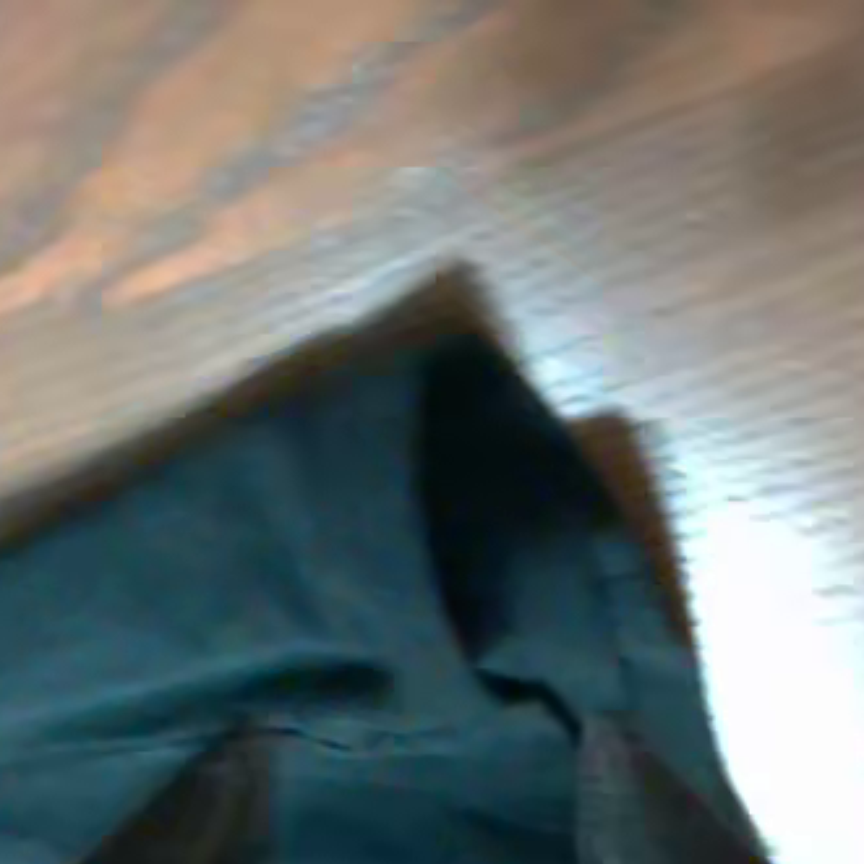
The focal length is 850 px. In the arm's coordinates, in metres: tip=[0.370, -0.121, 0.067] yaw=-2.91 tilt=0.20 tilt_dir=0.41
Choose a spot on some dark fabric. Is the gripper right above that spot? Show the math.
Dark fabric: pixel (358, 596)
Spot straight below the gripper: (507, 472)
Error right in the picture ≈ -0.029 m
Error up in the picture ≈ -0.029 m
Picture right, in the arm's axes = (cos(yaw), sin(yaw)) = (cos(-2.91), sin(-2.91)) = (-0.973, -0.230)
Picture up, in the arm's axes = (-sin(yaw), cos(yaw)) = (0.230, -0.973)
Move = error right · picture right + error up · picture up = -0.029 · (-0.973, -0.230) + (-0.029) · (0.230, -0.973) = (0.022, 0.035) m
Target = tip + move = (0.370, -0.121) + (0.022, 0.035) = (0.392, -0.086) m
Distance to move = √(0.022² + 0.035²) = 0.041 m
Lined up (within 0.02 m)? 0.041 ≥ 0.02, so no
